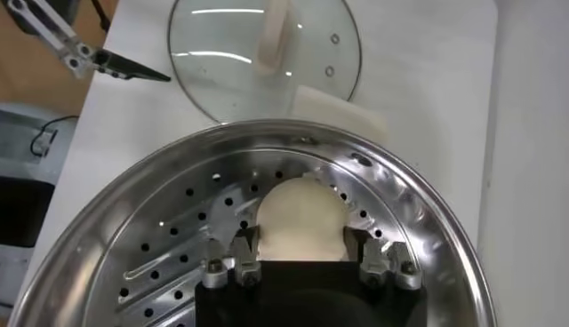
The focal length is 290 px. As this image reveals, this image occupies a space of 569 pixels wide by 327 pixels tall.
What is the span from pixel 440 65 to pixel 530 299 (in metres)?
0.358

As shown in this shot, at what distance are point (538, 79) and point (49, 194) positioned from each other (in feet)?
3.584

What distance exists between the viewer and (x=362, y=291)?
0.470 feet

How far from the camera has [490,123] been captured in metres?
0.480

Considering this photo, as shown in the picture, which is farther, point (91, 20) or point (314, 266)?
point (91, 20)

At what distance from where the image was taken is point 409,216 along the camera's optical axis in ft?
0.798

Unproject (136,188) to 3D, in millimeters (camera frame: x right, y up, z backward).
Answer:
(-116, -18, -223)

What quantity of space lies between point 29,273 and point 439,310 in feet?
1.458

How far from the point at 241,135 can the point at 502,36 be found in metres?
0.530

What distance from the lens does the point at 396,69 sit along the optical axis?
46.0 centimetres

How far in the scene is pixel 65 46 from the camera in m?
0.213

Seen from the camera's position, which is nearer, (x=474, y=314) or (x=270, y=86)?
(x=474, y=314)

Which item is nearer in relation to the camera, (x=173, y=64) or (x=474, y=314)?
(x=474, y=314)

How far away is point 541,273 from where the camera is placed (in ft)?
1.186

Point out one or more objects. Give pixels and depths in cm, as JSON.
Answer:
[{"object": "baozi", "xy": [302, 219], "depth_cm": 22.5}]

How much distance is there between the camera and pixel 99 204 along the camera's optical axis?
20.9cm

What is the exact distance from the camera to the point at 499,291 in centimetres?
41.0

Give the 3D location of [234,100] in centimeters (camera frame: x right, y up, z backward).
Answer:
(-7.4, 8.9, -40.4)
